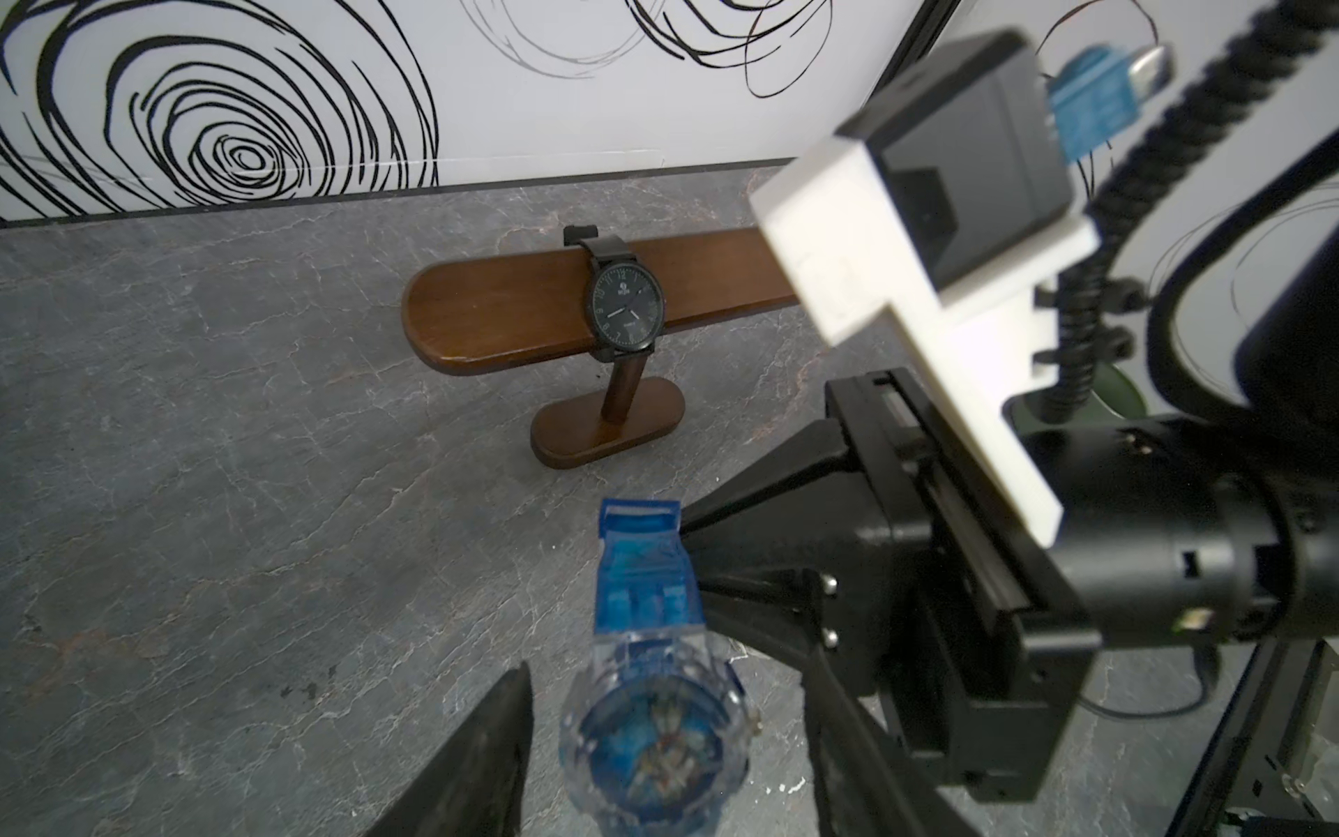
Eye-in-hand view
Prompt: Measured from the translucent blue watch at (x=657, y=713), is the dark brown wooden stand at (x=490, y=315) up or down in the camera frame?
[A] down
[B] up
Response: B

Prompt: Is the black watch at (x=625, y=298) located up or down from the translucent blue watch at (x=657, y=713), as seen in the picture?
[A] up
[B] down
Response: A

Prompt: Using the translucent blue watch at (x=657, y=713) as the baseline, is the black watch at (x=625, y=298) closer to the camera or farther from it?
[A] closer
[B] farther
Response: B

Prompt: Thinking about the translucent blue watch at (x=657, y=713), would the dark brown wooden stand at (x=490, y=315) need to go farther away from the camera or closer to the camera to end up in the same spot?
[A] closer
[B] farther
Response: A

